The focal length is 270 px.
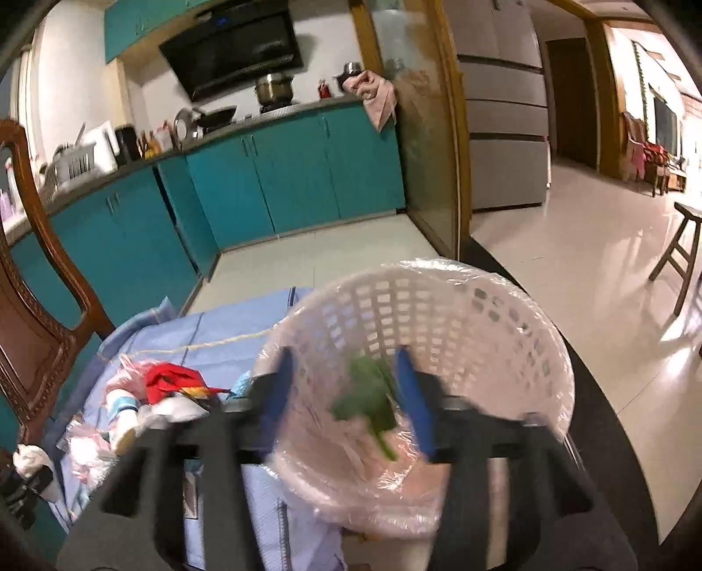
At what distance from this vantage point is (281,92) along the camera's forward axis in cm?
132.5

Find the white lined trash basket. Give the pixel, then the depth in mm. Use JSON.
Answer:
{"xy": [438, 307], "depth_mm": 320}

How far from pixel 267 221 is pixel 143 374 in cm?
149.1

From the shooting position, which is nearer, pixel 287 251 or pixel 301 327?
pixel 301 327

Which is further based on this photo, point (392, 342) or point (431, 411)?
point (392, 342)

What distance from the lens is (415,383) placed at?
92mm

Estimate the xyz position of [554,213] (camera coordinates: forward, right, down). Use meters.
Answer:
(1.391, 1.412, -0.486)

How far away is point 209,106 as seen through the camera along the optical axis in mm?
1484

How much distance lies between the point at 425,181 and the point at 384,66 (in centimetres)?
82.5

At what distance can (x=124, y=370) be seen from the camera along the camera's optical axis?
22.8cm

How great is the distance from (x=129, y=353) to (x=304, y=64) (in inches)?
79.52

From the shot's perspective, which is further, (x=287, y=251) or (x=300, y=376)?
(x=287, y=251)

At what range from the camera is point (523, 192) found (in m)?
1.43

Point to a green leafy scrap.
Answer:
(368, 400)

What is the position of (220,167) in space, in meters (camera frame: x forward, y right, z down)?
(1.377, -0.754, -0.697)

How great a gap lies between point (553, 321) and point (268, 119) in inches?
64.75

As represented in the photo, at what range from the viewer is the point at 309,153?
140.4 cm

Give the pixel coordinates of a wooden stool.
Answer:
[679, 250]

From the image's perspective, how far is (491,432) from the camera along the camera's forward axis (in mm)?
64

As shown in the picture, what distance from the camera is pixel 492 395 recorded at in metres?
0.27
